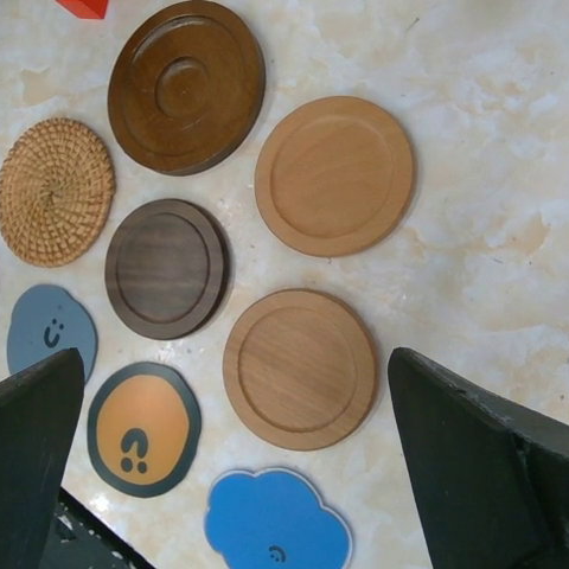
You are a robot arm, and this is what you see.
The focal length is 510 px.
Give the along-axis distance from the fingertip plane to the woven rattan coaster located at (55, 178). I need it in mm. Roughly is fine.
Answer:
216 millimetres
Do I correct left or right to get aligned with the woven rattan coaster located at (55, 178)?
Answer:
left
Give the lateral move that would center the gripper on the large dark wooden coaster located at (166, 257). I need it in mm. Roughly is fine.
Answer:
left: 48 millimetres
Give the distance from the end effector fingertips to the grey-blue coaster located at (51, 326). I need it in mm. Roughly is fine.
Answer:
255 millimetres
What's the forward offset of the large dark wooden coaster located at (166, 257) from the fingertips along the tool axis (mm)? Roughly is fine.
Answer:
144 millimetres
